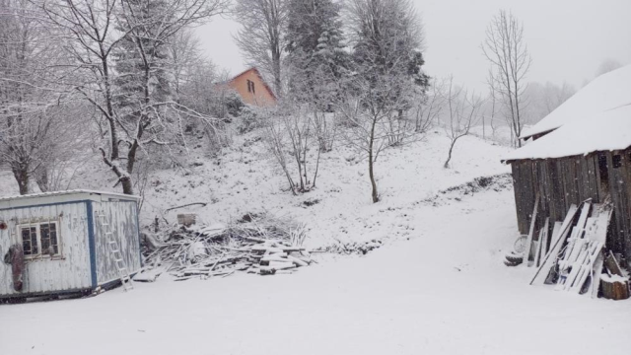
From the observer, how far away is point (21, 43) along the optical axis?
16125mm

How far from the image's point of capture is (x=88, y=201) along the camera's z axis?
11.1 meters

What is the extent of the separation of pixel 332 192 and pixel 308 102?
6.44 metres

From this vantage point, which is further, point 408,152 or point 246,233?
point 408,152

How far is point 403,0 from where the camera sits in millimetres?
30578

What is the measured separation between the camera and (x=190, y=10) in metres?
15.7

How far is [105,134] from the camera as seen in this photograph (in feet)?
63.0

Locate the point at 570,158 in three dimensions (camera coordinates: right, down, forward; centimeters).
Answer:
(659, -50, 975)

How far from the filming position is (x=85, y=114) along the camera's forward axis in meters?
18.2

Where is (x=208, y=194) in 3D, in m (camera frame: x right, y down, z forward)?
(-6.13, 0.99, 21.59)

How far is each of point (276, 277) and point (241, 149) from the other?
49.7 ft

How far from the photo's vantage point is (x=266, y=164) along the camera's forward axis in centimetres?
2383

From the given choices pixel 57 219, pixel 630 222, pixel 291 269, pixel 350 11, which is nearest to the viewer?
pixel 630 222

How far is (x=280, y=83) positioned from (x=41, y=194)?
19.5 m

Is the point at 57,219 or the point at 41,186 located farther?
the point at 41,186

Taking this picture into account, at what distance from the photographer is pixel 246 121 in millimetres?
28391

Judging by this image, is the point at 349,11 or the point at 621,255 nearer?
the point at 621,255

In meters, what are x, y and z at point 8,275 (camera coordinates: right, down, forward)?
(-9.02, 2.88, 11.07)

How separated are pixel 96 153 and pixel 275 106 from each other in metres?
10.3

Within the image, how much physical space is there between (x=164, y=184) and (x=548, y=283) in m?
20.4

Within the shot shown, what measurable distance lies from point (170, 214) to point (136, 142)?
5458 mm

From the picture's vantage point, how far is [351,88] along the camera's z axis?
25672 millimetres

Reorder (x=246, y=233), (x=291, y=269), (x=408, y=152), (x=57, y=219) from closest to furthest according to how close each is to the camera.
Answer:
(x=57, y=219)
(x=291, y=269)
(x=246, y=233)
(x=408, y=152)
